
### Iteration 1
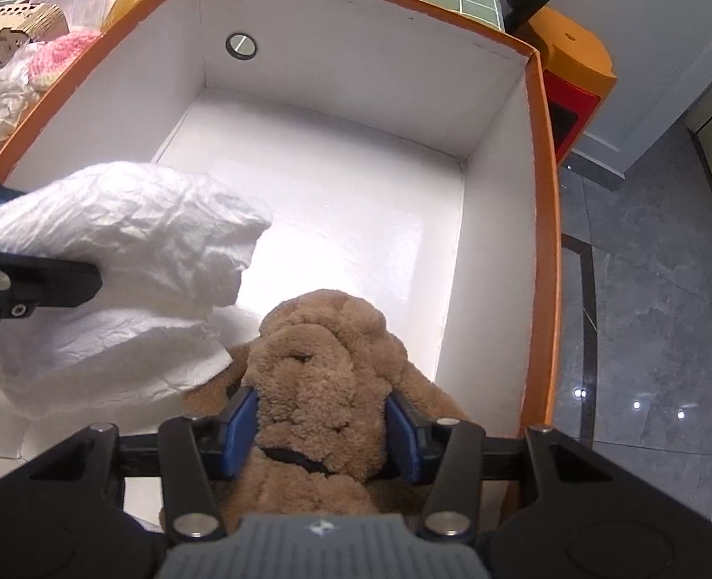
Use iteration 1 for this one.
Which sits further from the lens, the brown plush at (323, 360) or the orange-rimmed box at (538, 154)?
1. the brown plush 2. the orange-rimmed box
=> 2

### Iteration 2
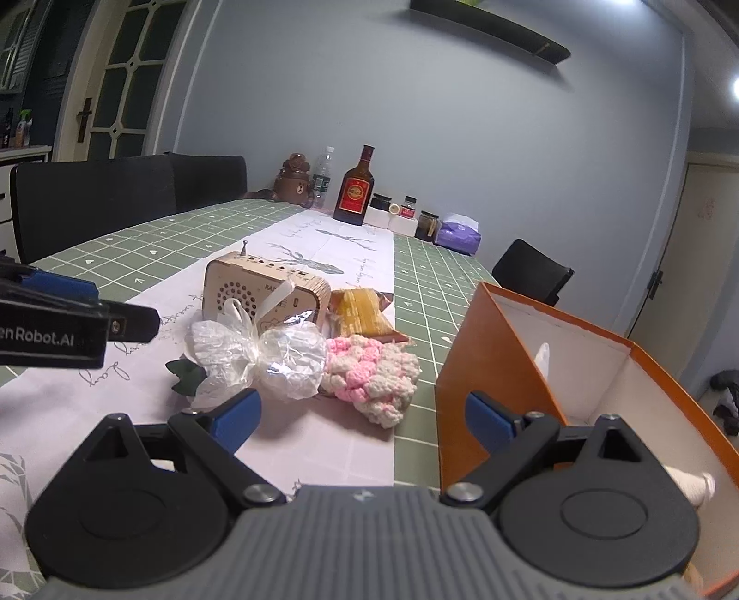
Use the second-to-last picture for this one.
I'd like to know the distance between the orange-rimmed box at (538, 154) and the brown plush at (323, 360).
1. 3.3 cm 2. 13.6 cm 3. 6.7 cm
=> 2

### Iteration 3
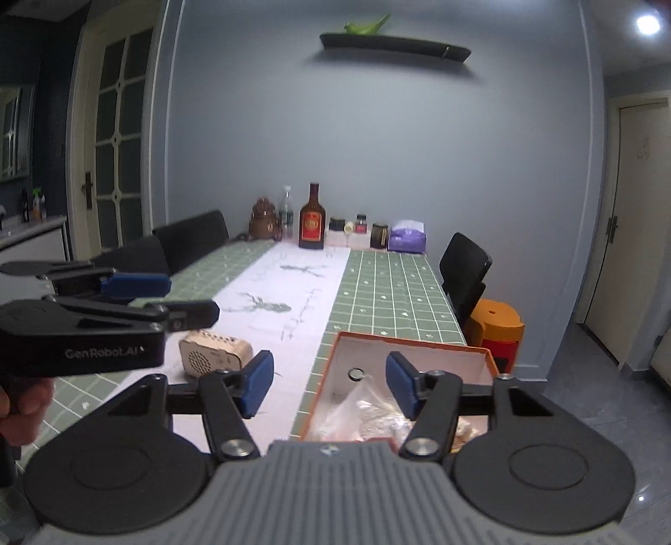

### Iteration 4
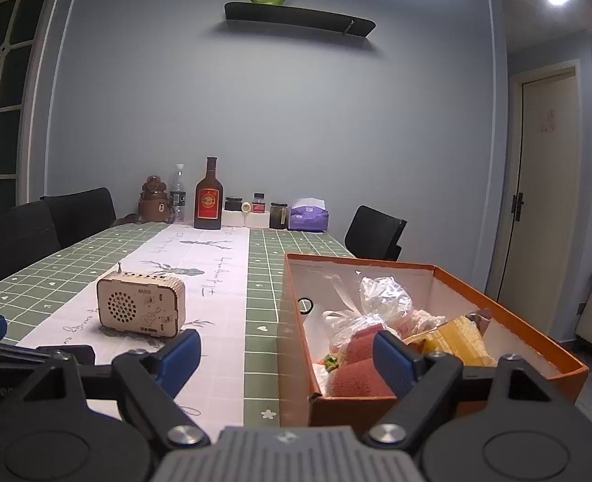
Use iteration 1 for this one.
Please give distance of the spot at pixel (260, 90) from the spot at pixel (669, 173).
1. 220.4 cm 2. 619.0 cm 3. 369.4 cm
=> 1
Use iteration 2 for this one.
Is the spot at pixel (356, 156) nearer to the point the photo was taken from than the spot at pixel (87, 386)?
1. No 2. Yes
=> 1
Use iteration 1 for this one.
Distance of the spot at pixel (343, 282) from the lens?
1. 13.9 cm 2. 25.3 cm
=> 2
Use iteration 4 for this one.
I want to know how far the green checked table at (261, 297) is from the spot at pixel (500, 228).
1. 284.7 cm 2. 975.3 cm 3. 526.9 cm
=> 1
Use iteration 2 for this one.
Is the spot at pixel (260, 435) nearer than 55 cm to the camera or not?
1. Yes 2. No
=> 1
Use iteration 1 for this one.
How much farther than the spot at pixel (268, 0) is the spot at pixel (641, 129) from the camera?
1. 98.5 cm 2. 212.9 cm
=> 1
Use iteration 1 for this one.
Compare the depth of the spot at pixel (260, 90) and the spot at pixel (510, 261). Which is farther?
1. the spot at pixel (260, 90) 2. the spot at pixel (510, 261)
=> 1
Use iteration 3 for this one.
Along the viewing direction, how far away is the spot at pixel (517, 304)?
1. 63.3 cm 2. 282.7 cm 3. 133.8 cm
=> 3
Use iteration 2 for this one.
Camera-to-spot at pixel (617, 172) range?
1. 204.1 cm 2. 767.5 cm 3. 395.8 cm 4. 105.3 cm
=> 4
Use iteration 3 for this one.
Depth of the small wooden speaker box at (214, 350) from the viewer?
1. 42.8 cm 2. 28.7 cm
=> 1
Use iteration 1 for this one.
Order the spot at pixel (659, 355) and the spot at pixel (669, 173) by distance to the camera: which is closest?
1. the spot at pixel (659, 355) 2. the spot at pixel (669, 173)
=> 1
